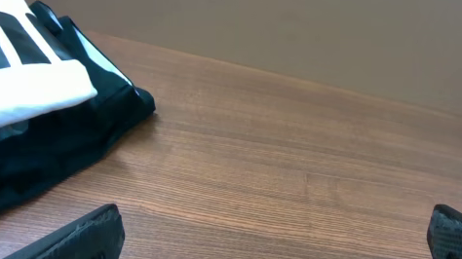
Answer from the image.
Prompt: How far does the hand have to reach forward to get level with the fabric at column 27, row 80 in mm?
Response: roughly 159 millimeters

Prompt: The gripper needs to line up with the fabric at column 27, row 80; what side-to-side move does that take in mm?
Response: 196 millimeters to the left

